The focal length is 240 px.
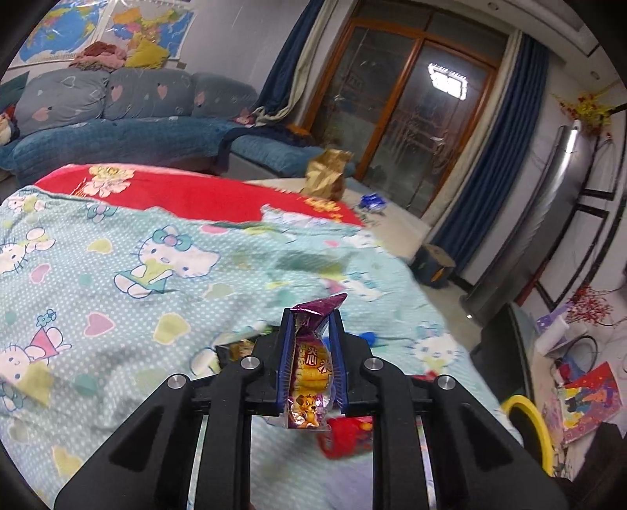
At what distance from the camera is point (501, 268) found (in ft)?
4.55

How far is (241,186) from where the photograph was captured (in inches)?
18.76

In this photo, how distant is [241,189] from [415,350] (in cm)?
42.4

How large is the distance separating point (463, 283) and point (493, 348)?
1.11 metres

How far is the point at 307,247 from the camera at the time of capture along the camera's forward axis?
329 mm

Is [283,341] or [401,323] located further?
[401,323]

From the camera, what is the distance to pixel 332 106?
2.26 meters

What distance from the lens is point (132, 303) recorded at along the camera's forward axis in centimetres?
17.3

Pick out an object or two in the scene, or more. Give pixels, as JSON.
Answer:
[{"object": "sofa", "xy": [117, 117]}]

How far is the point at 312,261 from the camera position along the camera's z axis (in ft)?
1.01

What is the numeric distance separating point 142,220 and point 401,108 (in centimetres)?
248.4

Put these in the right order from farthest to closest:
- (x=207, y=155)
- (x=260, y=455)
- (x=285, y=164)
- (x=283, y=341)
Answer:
(x=207, y=155) → (x=285, y=164) → (x=260, y=455) → (x=283, y=341)

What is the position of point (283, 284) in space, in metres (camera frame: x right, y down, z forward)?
(-0.031, 0.028, 0.254)

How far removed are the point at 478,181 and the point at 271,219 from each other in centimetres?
188.6

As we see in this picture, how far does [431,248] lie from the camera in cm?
173.5

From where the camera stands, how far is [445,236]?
1811mm

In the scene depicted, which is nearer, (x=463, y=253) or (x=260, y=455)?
(x=260, y=455)

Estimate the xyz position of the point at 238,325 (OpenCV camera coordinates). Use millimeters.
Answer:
(-64, 59, 199)
